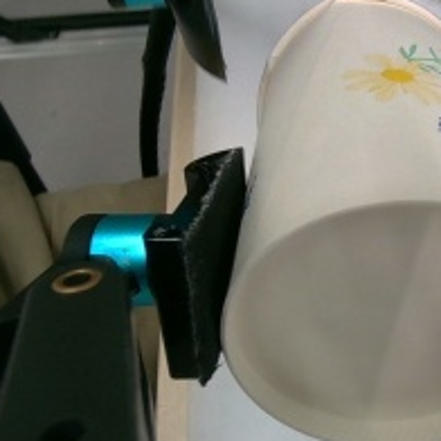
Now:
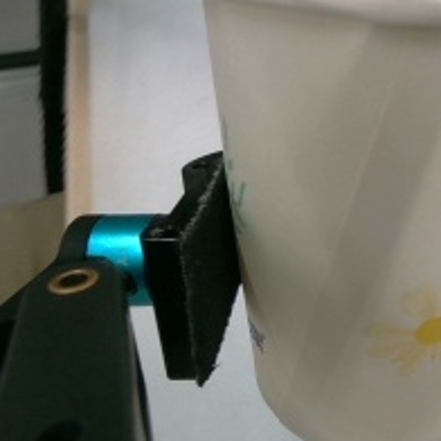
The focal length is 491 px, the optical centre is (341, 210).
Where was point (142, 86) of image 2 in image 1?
[245, 97]
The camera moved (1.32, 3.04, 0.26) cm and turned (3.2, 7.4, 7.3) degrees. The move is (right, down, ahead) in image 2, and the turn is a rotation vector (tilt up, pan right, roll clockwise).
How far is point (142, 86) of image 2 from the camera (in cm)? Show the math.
In image 1: (245, 97)
Lens distortion: small
Corrected for the turn = (245, 97) rotated by (-3.2, -7.4, -7.3) degrees = (166, 139)
Parallax in y = 139 − 86 = 53 px
Pixels from centre = 139 − 210 = -71 px
Depth = (focal length × move down − pixels from centre × move ahead) / parallax = (491 × 3.04 − (-71) × 0.26) / 53 = (1492.64 − (-18.46)) / 53 = 1511.1 / 53 = 28.5 cm
